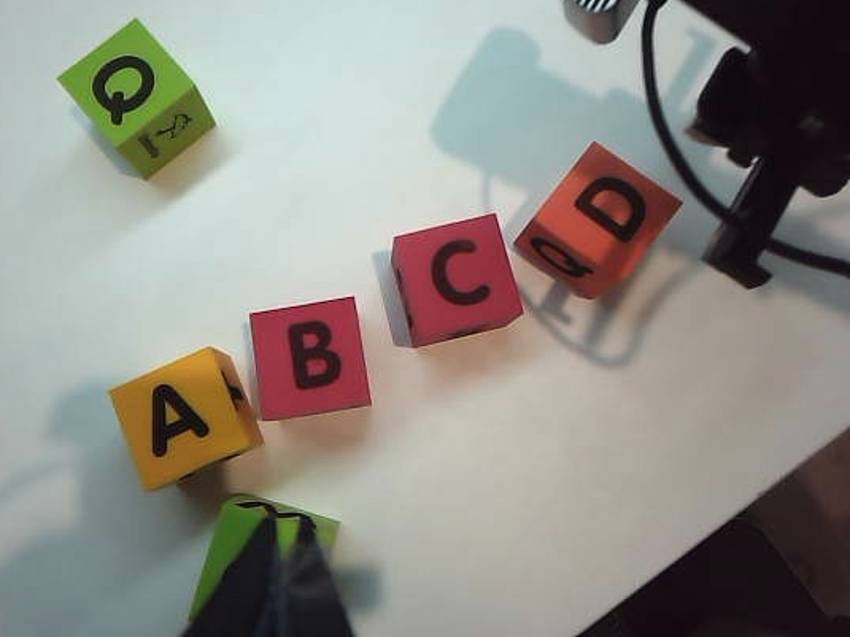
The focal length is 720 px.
Which side edge of the image does the cube near (604, 215) manage to be nearer to than the block near (142, 100), right or left?
Answer: right
If you crop this photo a little at a time from the top edge, which of the cube near (604, 215) or the block near (142, 100) gets cut off first?
Answer: the block
Which of the cube near (604, 215) or the block near (142, 100) does not have the other one to its right, from the camera's view?
Answer: the cube
